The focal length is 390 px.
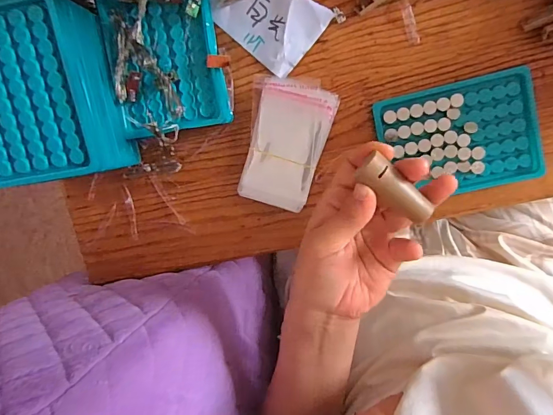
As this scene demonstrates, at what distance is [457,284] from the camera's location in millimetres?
335

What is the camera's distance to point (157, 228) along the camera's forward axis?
0.39 meters

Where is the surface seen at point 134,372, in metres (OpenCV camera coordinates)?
(-0.086, 0.100, 0.237)

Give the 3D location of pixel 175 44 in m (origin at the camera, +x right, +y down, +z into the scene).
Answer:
(-0.088, -0.143, 0.339)

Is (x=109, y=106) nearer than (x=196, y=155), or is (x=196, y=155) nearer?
(x=109, y=106)

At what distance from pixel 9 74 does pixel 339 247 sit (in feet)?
0.89

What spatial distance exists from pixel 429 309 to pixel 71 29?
36.4cm

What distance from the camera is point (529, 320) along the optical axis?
1.039ft

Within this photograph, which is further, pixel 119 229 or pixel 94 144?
pixel 119 229

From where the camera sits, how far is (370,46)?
33.7 cm

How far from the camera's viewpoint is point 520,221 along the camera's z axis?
376mm

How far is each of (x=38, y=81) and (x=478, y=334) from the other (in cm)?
39.5

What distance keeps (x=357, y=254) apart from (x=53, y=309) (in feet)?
0.84

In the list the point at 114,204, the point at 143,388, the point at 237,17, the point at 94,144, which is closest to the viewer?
the point at 143,388

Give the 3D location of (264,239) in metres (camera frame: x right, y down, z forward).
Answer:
(-0.011, 0.032, 0.381)

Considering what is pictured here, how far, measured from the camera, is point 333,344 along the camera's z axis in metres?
0.28

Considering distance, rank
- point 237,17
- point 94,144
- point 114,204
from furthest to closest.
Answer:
point 114,204, point 237,17, point 94,144

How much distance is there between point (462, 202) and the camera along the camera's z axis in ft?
1.15

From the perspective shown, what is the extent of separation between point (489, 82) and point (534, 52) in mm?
45

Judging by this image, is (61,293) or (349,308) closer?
(349,308)

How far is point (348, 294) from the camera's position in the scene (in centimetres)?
25.6

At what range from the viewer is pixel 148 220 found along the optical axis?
1.280 feet

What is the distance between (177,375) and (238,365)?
99 mm
